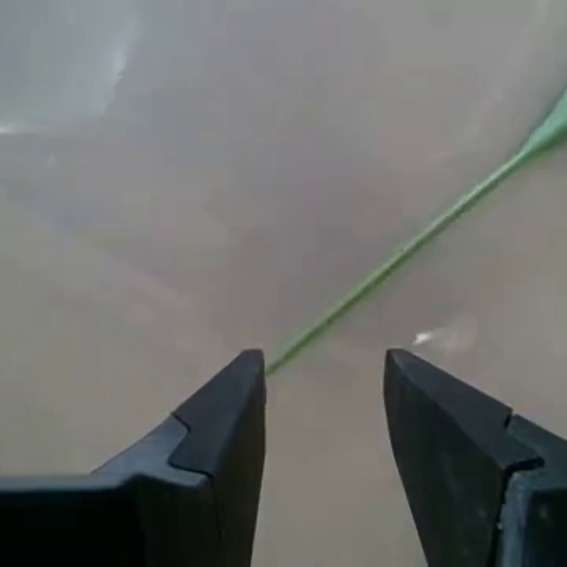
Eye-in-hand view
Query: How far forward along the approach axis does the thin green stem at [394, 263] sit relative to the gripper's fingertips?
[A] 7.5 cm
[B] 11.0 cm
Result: B
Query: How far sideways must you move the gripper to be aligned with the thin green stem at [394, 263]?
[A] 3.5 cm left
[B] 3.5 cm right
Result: B
